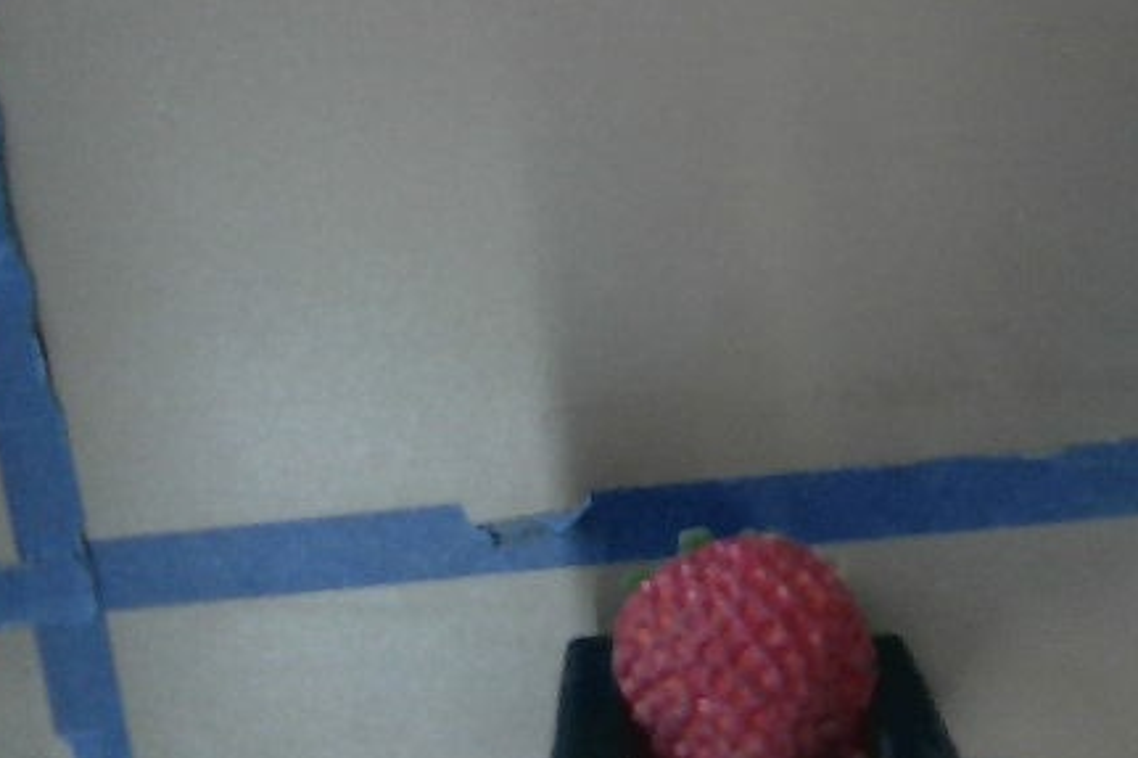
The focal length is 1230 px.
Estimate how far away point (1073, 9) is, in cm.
14.2
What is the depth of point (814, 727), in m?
0.13
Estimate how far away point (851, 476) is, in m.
0.15
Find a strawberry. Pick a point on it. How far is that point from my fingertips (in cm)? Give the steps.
Where the fingertips would meet: pixel (736, 715), depth ≈ 16.0 cm
Strawberry: pixel (740, 640), depth ≈ 13.4 cm
Ahead = object depth - fingertip depth = 13.4 - 16.0 = -2.6 cm
Right of the fingertips ≈ -0.2 cm
Down from the fingertips ≈ -1.8 cm
Total distance = √(ahead² + right² + down²) = √((-2.6)² + (-0.2)² + (-1.8)²) = 3.2 cm
